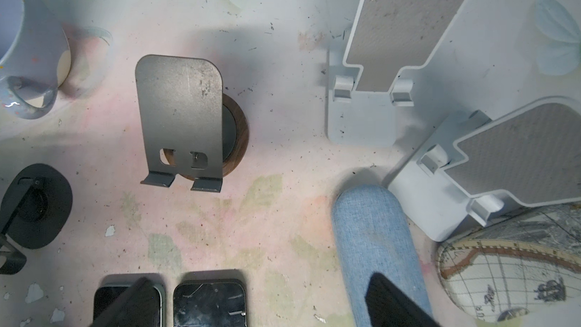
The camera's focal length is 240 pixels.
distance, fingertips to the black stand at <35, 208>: 0.294 m
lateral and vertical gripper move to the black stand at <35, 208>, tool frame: 0.240 m to the left, 0.083 m down
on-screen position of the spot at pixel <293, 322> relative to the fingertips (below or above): below
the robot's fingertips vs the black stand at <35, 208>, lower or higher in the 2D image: lower
